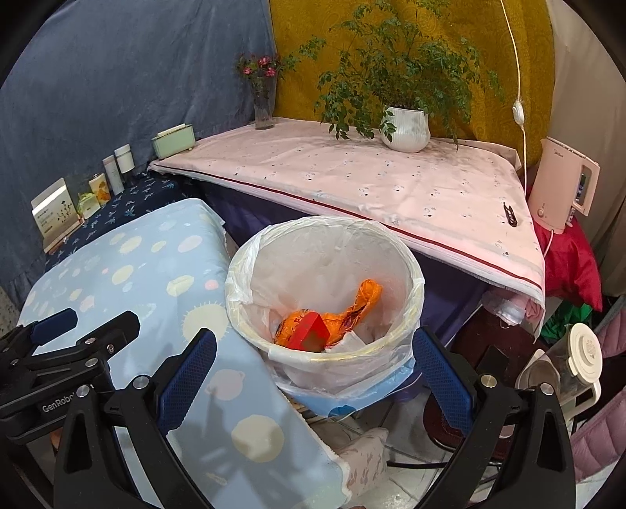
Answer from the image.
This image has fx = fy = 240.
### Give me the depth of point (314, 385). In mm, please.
About 254 millimetres from the camera.

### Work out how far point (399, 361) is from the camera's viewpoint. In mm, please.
About 270 millimetres from the camera.

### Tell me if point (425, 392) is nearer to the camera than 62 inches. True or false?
true

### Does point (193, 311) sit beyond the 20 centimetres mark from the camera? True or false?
true

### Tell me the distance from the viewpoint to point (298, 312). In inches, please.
About 18.4 inches.

